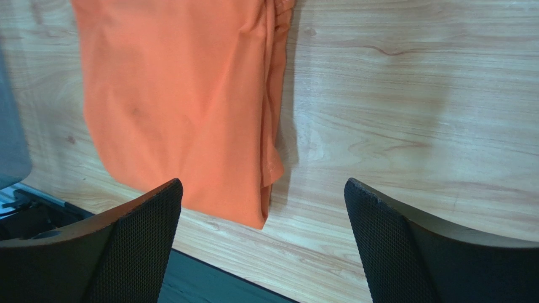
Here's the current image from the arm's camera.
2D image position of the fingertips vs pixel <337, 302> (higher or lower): higher
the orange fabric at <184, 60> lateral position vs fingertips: 2.8 inches to the left
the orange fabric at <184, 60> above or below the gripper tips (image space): above
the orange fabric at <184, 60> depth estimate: 9.2 inches
